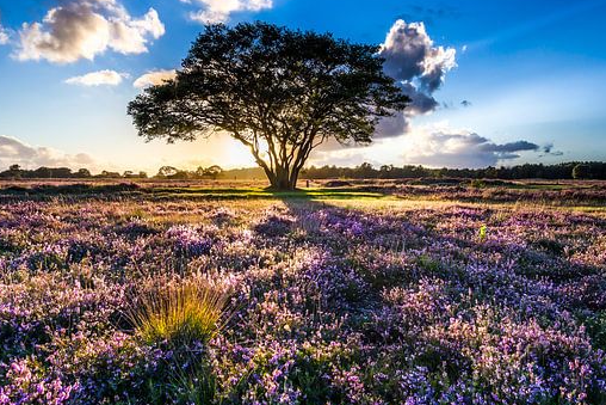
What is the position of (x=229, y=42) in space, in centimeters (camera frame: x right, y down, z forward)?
(-700, -1525, 3681)

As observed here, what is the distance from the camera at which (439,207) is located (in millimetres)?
19548

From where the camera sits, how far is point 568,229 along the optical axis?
12577mm

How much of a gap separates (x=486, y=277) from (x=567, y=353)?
265 centimetres

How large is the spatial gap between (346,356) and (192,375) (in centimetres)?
149

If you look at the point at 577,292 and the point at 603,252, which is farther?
the point at 603,252

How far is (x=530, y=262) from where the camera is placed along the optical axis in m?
8.12

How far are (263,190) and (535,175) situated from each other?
2547 inches

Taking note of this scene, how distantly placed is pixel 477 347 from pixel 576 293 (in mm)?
3242

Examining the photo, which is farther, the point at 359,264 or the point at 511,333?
the point at 359,264

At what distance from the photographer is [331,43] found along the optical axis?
37.2m

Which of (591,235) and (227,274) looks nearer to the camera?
(227,274)

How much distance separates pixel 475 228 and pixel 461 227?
44 centimetres

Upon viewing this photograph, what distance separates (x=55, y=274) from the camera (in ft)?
20.2

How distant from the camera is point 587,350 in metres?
3.93

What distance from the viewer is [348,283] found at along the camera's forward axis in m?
6.29

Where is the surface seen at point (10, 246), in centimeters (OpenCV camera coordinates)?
(-657, 98, 872)

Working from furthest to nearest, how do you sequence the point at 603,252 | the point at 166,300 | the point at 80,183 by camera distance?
1. the point at 80,183
2. the point at 603,252
3. the point at 166,300

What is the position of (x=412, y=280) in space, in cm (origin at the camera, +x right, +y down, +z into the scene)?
(185, 131, 671)

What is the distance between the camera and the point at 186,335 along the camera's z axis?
4.23 meters

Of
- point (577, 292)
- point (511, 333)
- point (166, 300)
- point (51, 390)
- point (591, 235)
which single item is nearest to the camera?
point (51, 390)

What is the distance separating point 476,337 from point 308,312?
2.03 meters

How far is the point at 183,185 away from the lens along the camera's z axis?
4331 cm
